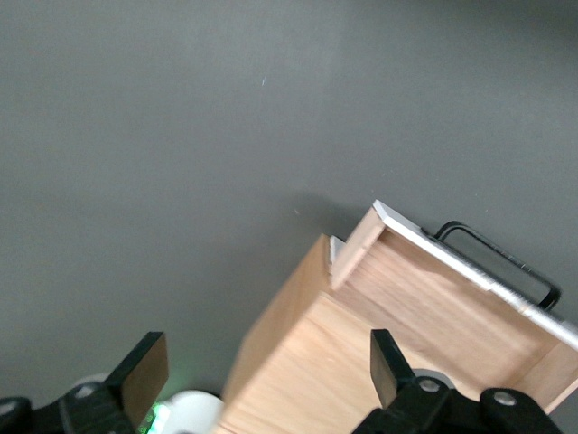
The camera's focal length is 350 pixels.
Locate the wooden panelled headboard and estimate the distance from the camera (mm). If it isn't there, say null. null
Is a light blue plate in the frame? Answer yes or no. no
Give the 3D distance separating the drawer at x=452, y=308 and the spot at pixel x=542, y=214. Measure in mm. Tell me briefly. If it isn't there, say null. The drawer at x=452, y=308 and the spot at pixel x=542, y=214 sit about 227 millimeters from each other.
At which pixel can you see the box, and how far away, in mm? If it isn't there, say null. x=299, y=361, 403 millimeters
